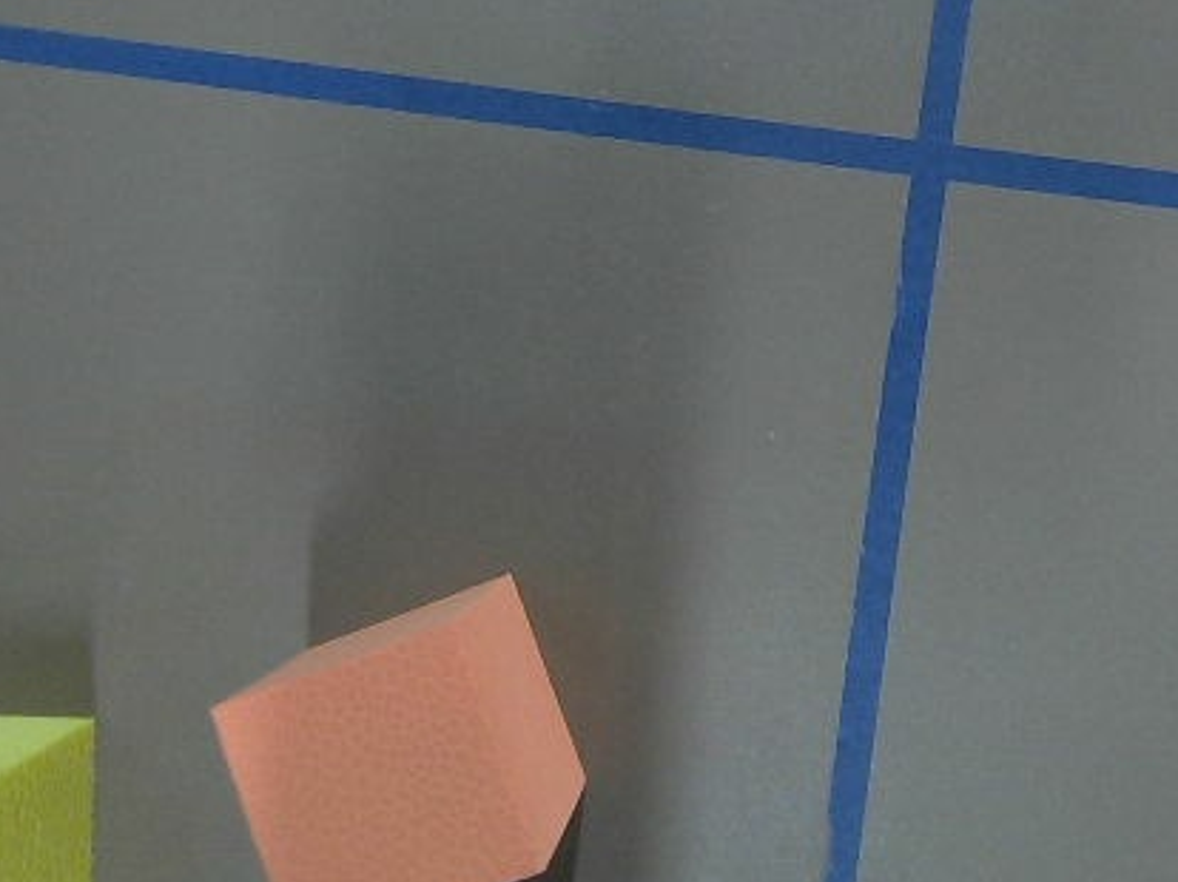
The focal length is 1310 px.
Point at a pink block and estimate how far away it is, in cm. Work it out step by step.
Location: (405, 766)
Edge pixels: (250, 826), (559, 710)
Apparent size = √((559 − 250)² + (826 − 710)²) = 330 px
Actual size ≈ 7.9 cm
Depth = focal length × actual size ÷ apparent size = 1310 × 7.9 ÷ 330 = 31.4 cm
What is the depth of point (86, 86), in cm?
37.1
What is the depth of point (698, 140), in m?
0.366
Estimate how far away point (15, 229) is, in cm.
36.9
